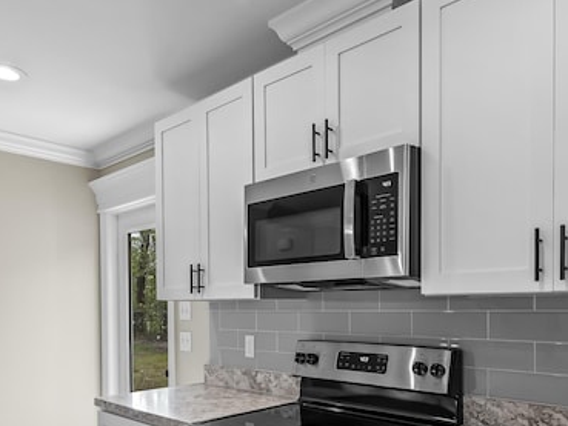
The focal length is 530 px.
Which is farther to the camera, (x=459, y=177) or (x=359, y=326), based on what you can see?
(x=359, y=326)

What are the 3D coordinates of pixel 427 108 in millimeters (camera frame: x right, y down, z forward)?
(436, -313, 1622)

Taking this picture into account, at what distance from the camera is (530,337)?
1617mm

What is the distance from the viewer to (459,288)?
149 cm

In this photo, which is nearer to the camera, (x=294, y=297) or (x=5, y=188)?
(x=294, y=297)

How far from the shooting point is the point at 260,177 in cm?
217

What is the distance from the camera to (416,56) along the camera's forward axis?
1.67 metres

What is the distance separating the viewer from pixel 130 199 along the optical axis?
376 cm

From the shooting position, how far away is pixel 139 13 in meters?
2.18

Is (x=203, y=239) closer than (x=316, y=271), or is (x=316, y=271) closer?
(x=316, y=271)

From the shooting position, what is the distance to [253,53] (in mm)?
2509

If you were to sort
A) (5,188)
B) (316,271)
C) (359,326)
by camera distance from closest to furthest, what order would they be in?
1. (316,271)
2. (359,326)
3. (5,188)

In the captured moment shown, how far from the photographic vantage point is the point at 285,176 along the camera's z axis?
200cm

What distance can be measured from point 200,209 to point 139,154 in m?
1.51

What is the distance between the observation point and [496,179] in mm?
1437

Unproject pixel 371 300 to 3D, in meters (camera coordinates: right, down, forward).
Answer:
(0.36, 0.36, 2.12)

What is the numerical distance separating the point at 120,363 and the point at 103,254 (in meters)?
0.84

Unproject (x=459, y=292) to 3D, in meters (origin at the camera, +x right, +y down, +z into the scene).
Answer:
(0.51, 0.23, 1.49)

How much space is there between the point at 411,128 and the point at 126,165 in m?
2.72

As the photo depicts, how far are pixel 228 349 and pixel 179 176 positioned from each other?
0.94m

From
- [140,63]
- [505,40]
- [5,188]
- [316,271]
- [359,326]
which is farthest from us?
[5,188]

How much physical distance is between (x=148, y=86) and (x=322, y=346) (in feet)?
5.43

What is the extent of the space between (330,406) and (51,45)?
197 cm
